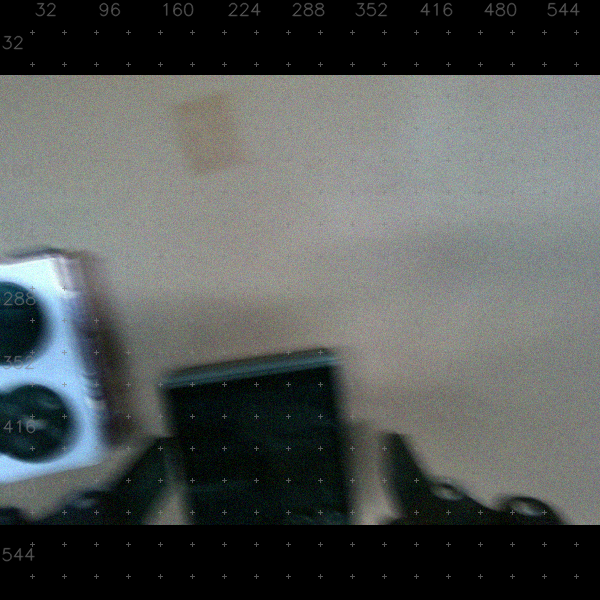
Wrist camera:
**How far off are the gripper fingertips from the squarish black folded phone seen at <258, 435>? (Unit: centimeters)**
1.8 centimetres

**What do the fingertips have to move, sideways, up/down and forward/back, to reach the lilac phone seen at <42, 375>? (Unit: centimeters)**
9.1 centimetres left, then 3.6 centimetres up, then 2.1 centimetres back

